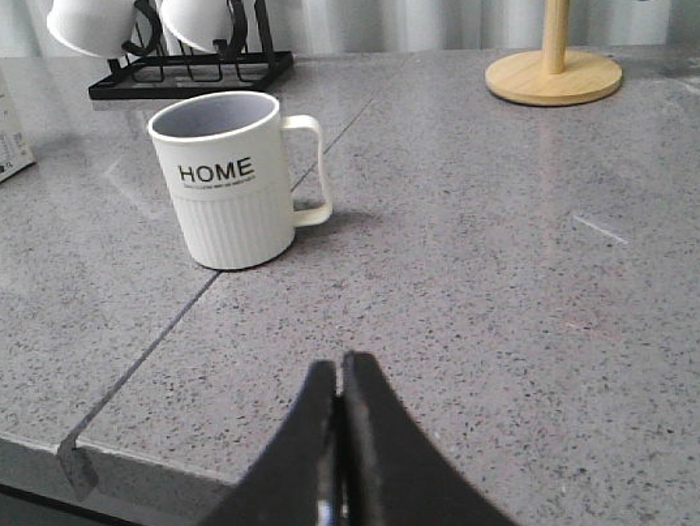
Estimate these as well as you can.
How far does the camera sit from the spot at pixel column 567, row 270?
38.5 cm
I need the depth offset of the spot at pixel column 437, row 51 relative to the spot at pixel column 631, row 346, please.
44.6 cm
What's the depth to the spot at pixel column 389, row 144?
56.8 cm
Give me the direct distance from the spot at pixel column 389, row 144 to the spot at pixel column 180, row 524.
36.1 cm
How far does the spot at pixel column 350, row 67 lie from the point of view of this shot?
76.6 cm
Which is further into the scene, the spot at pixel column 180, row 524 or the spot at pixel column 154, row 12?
the spot at pixel column 154, row 12
